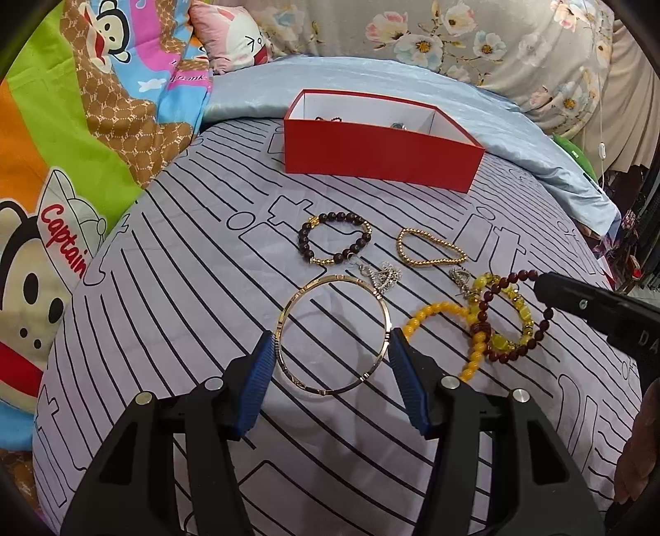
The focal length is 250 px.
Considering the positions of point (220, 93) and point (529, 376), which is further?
point (220, 93)

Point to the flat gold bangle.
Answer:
[334, 335]

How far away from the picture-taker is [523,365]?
5.62 inches

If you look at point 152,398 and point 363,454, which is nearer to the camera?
point 152,398

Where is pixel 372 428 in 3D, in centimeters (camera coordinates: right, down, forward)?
(2.4, 9.0, 11.9)

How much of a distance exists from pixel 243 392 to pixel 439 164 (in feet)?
0.92

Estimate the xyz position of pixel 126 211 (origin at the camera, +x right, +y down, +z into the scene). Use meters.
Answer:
(-0.238, -0.066, 0.219)

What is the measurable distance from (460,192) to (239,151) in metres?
0.29

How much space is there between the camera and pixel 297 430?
0.12 m

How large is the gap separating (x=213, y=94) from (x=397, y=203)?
478mm

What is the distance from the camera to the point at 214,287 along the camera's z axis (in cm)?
16.9

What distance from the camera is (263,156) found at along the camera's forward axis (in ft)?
0.95

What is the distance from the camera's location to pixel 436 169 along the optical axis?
10.05 inches

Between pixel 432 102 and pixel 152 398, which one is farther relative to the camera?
pixel 432 102

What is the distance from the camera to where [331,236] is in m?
0.21

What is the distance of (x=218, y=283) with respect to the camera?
0.17 metres

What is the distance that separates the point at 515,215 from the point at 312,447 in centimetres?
33.5

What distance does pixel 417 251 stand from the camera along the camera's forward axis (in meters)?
0.20
